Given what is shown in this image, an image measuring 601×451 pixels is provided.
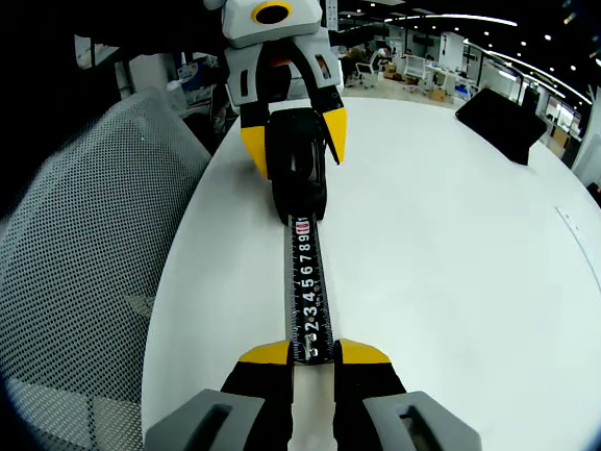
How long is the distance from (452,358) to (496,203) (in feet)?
0.646

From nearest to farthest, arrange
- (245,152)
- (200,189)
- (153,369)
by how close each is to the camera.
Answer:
(153,369), (200,189), (245,152)

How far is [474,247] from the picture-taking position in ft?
0.502

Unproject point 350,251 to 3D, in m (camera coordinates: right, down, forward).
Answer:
(0.038, 0.020, 0.166)

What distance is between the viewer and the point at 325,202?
182 millimetres

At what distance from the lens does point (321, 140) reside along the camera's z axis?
16.9 centimetres

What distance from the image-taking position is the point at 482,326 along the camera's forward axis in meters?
0.107

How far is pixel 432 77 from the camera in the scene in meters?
2.628

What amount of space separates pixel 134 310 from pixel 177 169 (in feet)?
0.634

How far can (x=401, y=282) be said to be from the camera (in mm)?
143

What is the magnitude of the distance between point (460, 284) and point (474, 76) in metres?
5.140

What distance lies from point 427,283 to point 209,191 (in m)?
0.234

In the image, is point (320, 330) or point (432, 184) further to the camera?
point (432, 184)

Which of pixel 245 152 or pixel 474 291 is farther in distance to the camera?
pixel 245 152

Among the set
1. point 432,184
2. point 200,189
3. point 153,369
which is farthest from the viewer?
point 200,189

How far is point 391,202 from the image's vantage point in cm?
19.8

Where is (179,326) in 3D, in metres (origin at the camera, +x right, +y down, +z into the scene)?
(-0.091, 0.073, 0.133)

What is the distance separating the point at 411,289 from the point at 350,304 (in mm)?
47

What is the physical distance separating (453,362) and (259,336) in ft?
0.428

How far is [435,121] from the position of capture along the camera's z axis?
34.6cm

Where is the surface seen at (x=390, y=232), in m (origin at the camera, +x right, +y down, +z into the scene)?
(0.075, 0.006, 0.175)

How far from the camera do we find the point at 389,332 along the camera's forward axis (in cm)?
12.1

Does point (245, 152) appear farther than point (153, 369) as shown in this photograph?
Yes
